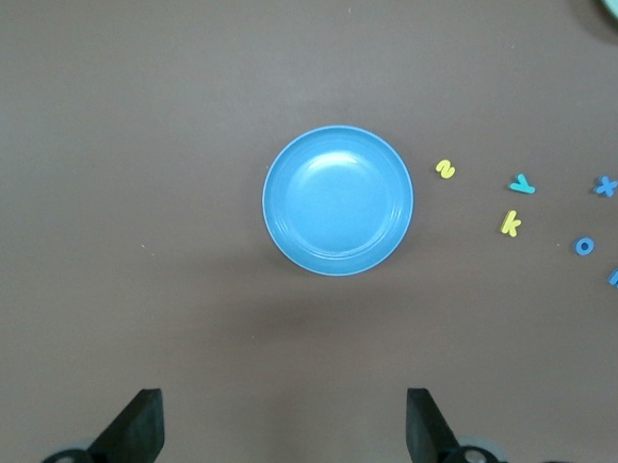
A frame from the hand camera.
Work out how far the blue plate at 338,199 is from the camera's viewpoint.
(A) 44.1 in (B) 21.9 in (C) 10.9 in
B
Is the gap between the camera and the point at 119,35 smaller than 40 in?
(A) Yes (B) No
A
I'm wondering how far the point at 276,359 is from the blue plate at 338,199.
(A) 9.8 in (B) 2.8 in (C) 5.3 in (D) 1.5 in
A
what depth is the point at 545,2 at
(A) 11.5 in (B) 20.7 in
B
how far away is the point at 276,359 from the camera in this shot
(A) 23.6 in (B) 71.0 in (C) 41.0 in
A
How far off is the point at 18,43 from whoever took this picture?
(A) 10.1 in (B) 20.8 in
B
Could you estimate how far the point at 521,342 is from the camera?
(A) 15.3 in (B) 9.9 in (C) 23.6 in (D) 36.4 in
C
Depth estimate for the point at 282,119, please.
(A) 32.8 in (B) 14.1 in (C) 21.5 in
C
